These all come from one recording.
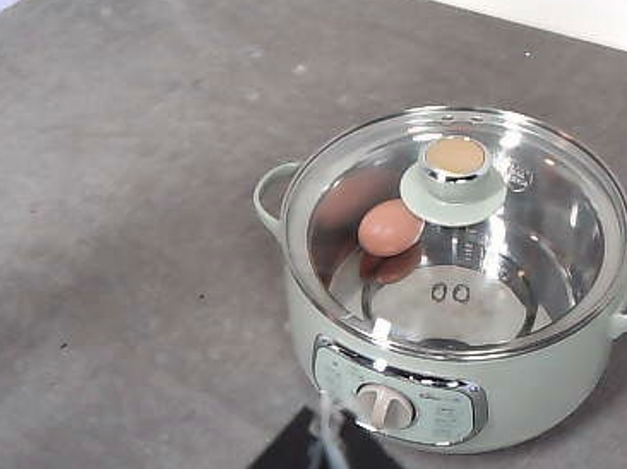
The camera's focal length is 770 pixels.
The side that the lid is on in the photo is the right.
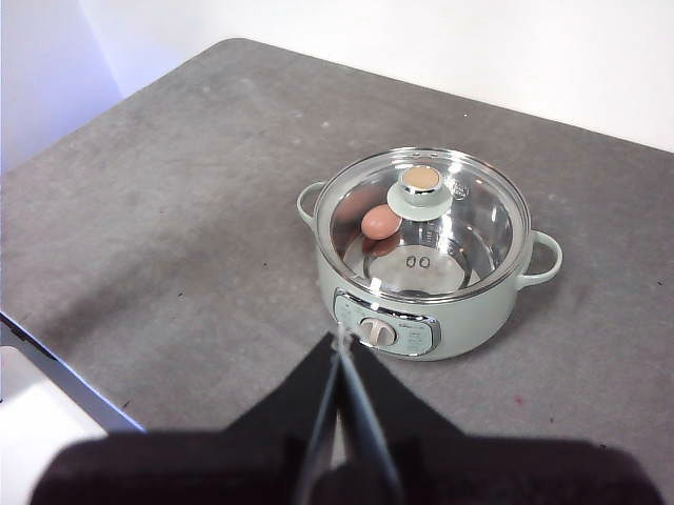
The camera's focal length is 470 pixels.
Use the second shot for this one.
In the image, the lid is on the right.
